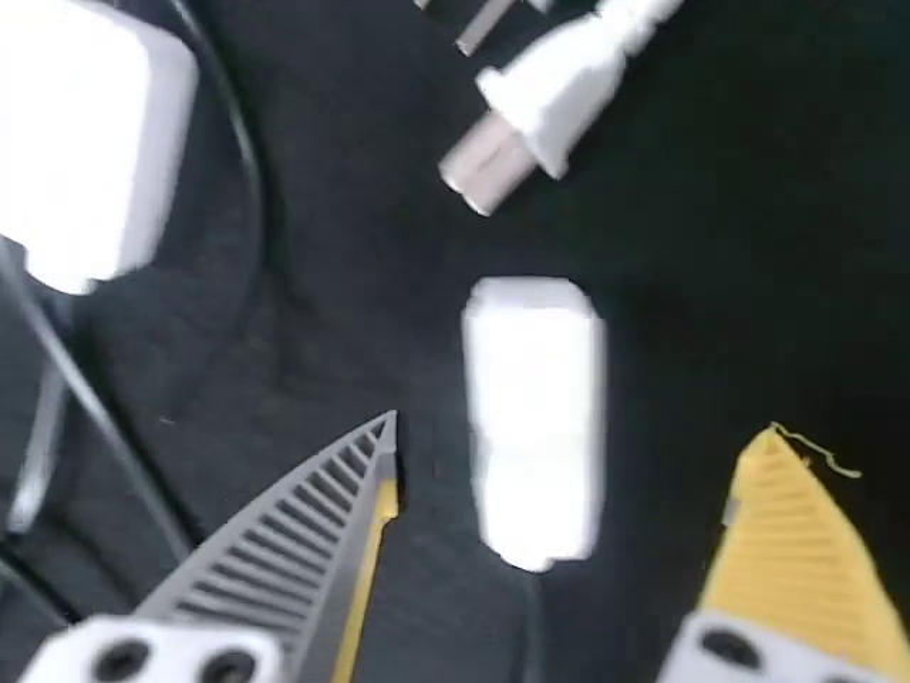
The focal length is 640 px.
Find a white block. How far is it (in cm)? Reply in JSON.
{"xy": [535, 413], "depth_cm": 14.3}
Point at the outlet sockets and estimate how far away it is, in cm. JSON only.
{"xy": [86, 158], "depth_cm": 13.7}
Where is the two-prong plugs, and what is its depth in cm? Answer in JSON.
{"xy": [556, 106], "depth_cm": 13.6}
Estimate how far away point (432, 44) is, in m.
0.14
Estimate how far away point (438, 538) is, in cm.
15.9
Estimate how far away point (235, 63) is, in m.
0.15
